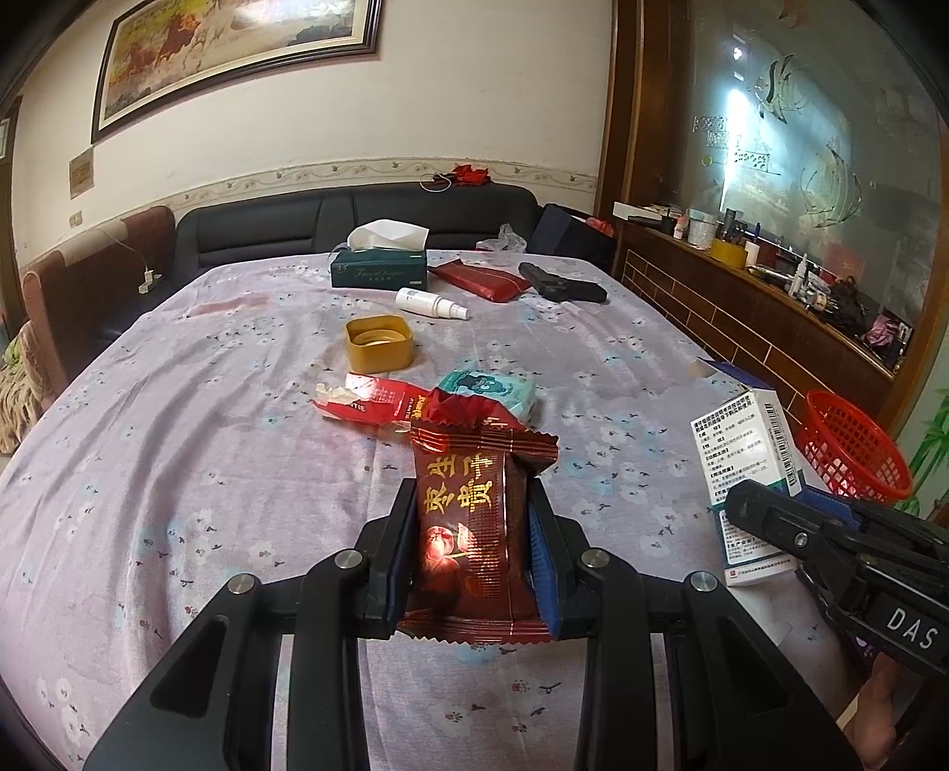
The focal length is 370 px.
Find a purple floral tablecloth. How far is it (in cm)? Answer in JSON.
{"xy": [177, 415], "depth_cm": 25.2}
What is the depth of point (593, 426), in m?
0.296
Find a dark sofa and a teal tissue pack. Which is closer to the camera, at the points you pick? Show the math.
Dark sofa: at (355, 219), depth: about 137.4 cm
Teal tissue pack: at (489, 389), depth: about 28.3 cm
Compare the depths: 28.3 < 137.4
Closer to the camera: teal tissue pack
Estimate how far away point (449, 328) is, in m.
0.424
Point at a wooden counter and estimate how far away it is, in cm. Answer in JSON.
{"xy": [771, 296], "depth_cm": 59.0}
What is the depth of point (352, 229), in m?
1.380
